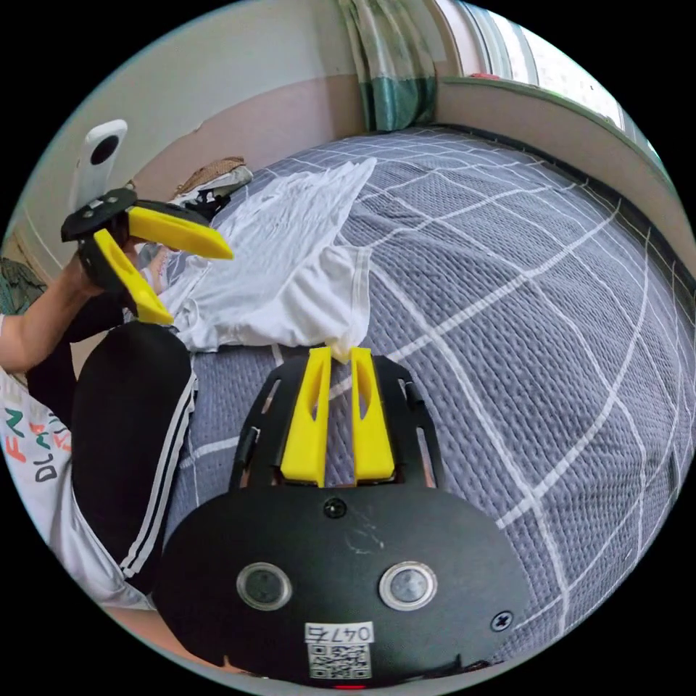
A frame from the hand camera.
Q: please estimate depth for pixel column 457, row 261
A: Roughly 25.8 cm.
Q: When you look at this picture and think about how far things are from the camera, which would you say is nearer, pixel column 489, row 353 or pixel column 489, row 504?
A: Pixel column 489, row 504.
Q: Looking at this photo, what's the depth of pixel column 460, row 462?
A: Roughly 15.6 cm.
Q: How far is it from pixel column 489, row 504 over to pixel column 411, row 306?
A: Roughly 23.5 cm.
